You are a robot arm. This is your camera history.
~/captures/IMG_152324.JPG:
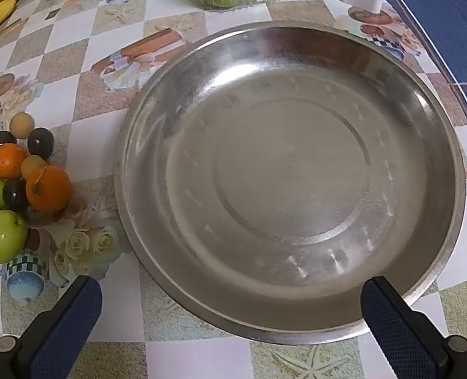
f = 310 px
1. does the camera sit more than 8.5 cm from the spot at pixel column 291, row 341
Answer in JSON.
{"estimate": true}
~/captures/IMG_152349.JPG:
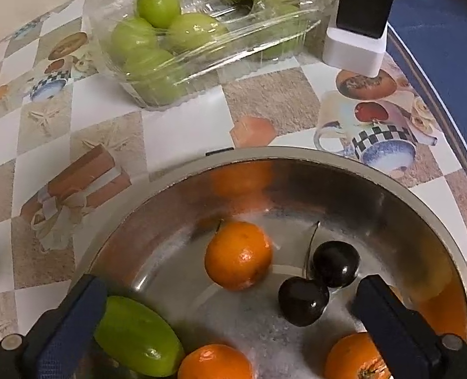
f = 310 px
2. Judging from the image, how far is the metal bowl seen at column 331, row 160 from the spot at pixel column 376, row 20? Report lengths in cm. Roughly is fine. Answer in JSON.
{"estimate_cm": 12}
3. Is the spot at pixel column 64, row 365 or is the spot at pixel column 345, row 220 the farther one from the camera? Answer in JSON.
{"estimate": "spot at pixel column 345, row 220"}
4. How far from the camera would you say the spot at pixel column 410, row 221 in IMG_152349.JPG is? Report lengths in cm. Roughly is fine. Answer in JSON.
{"estimate_cm": 15}
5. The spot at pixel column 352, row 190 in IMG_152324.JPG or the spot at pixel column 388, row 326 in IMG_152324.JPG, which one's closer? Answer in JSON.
{"estimate": "spot at pixel column 388, row 326 in IMG_152324.JPG"}
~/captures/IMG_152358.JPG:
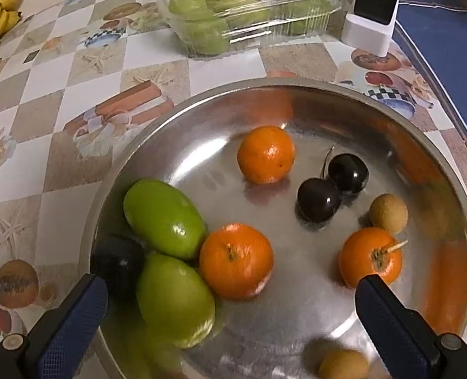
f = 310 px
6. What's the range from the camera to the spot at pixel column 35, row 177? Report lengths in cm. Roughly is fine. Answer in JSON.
{"estimate_cm": 22}
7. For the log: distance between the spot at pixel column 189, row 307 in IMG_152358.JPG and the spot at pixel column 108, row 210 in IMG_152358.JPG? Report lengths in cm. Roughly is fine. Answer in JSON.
{"estimate_cm": 8}
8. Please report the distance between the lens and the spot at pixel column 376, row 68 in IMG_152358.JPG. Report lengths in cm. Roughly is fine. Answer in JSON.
{"estimate_cm": 25}
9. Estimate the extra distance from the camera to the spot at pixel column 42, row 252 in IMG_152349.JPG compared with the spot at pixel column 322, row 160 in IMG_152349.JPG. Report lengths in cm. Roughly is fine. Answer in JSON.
{"estimate_cm": 3}
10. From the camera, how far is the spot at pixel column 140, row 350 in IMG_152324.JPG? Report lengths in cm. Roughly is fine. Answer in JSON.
{"estimate_cm": 17}
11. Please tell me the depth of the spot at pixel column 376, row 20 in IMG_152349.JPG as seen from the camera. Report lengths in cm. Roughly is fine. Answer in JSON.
{"estimate_cm": 18}
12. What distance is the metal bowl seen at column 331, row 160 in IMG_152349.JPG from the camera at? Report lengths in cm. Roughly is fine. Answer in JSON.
{"estimate_cm": 16}
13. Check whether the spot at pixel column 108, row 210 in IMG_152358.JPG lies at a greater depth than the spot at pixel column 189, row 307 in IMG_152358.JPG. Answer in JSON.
{"estimate": true}
